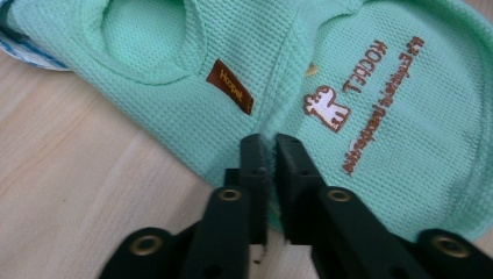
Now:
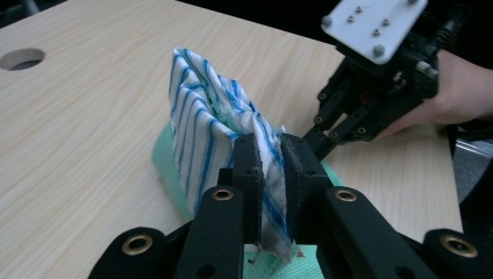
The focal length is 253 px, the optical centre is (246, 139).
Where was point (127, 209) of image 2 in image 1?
[75, 92]
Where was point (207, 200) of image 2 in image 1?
on the gripper
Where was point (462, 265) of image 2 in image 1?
on the gripper
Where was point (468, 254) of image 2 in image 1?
on the gripper
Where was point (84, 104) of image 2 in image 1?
out of view
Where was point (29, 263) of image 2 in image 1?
out of view
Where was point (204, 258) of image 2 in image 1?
on the gripper
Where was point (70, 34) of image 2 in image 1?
out of view
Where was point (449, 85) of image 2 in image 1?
out of view
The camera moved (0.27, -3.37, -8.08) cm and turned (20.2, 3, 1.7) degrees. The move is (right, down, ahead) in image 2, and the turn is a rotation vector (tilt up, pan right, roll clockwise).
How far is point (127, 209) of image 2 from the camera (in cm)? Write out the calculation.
Same point in image 1: (75, 92)
Lens distortion: small
Corrected for the turn = (75, 92) rotated by (-20.2, -3, -1.7) degrees = (55, 188)
Disparity in x = 55 - 127 = -72 px
Pixels from centre = 55 - 246 = -191 px
Depth = (focal length * move right - pixels from centre * move ahead) / disparity = (253 * 0.27 - (-191) * (-8.08)) / (-72) = (68.31 - 1543.28) / (-72) = -1474.97 / (-72) = 20.5 cm
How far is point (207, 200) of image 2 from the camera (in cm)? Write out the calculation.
Same point in image 1: it moves with the camera, so can't triangulate
Estimated depth: about 6.9 cm
